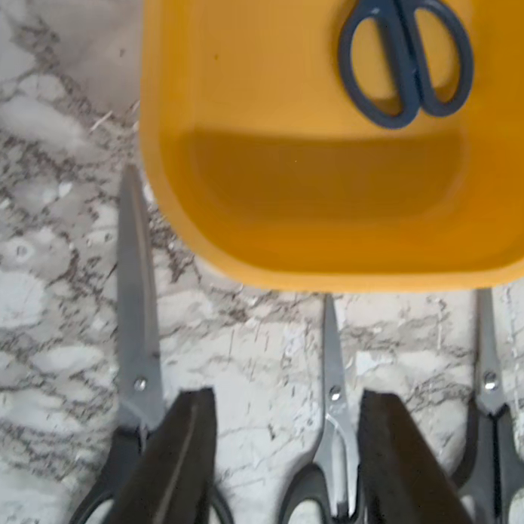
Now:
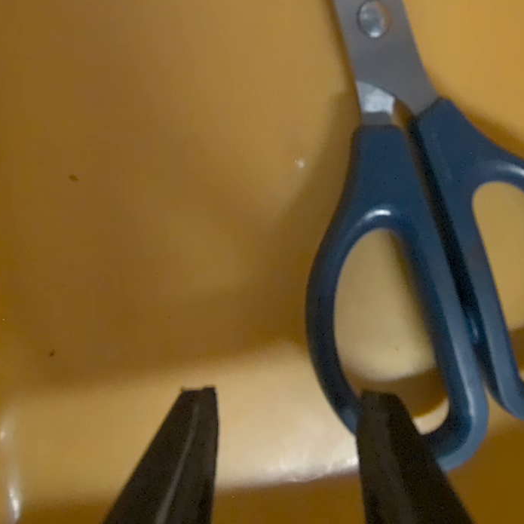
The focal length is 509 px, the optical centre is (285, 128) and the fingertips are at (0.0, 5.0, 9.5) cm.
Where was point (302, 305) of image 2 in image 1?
[335, 52]
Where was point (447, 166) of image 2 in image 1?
out of view
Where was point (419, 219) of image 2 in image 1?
[390, 14]
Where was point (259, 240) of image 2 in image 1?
[317, 23]
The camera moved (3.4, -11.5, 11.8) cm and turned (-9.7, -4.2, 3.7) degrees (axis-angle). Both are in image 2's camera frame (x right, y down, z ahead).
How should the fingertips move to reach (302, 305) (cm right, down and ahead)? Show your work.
In image 1: (335, 52)
Lens distortion: small
With the camera's turn undone = (335, 52) rotated by (9.7, 4.2, -3.7) degrees = (368, -45)
Disparity in y = -45 - 305 = -350 px
Pixels from centre = -45 - 128 = -173 px
Depth = (focal length * move down - pixels from centre * move ahead) / disparity = (509 * (-11.5) - (-173) * 11.8) / (-350) = (-5853.5 - (-2041.4)) / (-350) = -3812.1 / (-350) = 10.9 cm
Right of the camera ≈ 0.4 cm
Down from the camera ≈ 3.6 cm
Offset = (right, down, depth) - fingertips = (0.4, 3.6, 10.9) - (0.0, 5.0, 9.5) = (0.4, -1.4, 1.4) cm
Is that point where the fingertips would close? no
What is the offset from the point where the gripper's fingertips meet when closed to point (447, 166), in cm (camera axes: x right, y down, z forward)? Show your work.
In image 1: out of view, so can't triangulate
Estimated depth ≈ 11.4 cm
Right of the camera = (x - centre x) * depth / focal length = (447 - 285) * 11.4 / 509 = 3.6 cm
Down from the camera = (y - centre y) * depth / focal length = (166 - 128) * 11.4 / 509 = 0.9 cm
Offset = (right, down, depth) - fingertips = (3.6, 0.9, 11.4) - (0.0, 5.0, 9.5) = (3.6, -4.1, 1.9) cm
Is that point where the fingertips would close? no
